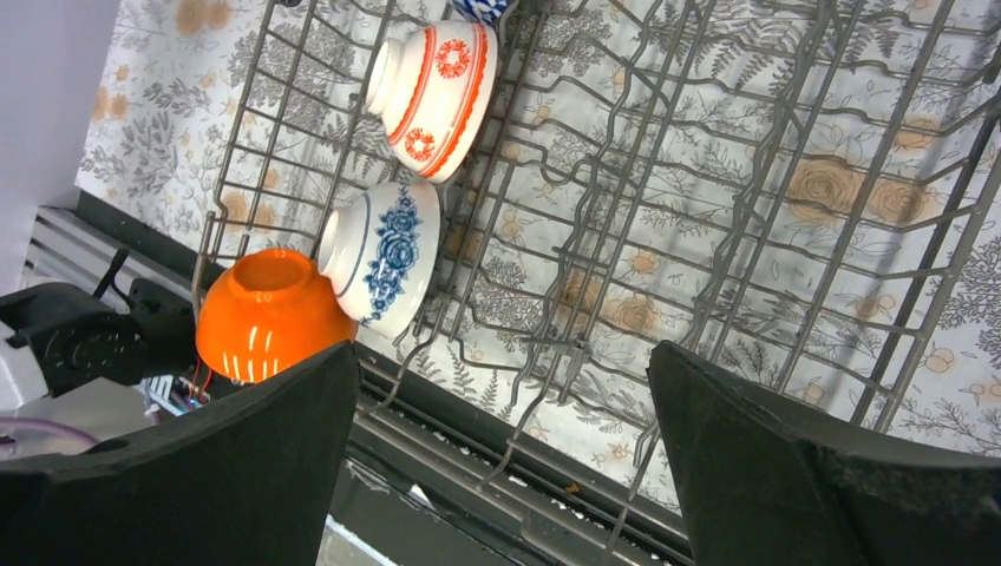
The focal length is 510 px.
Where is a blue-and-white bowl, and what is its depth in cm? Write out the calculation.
Pixel: (377, 254)
Edges: (362, 325), (392, 183)
Span in the image = √((392 - 362)² + (325 - 183)²) = 145 px
True span ≈ 9.8 cm
Depth = focal length · true span / span in the image = 510 · 9.8 / 145 = 34.5 cm
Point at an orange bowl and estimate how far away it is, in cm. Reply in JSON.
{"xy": [273, 318], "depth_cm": 34.8}
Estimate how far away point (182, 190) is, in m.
0.530
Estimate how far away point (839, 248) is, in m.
0.303
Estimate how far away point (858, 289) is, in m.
0.310
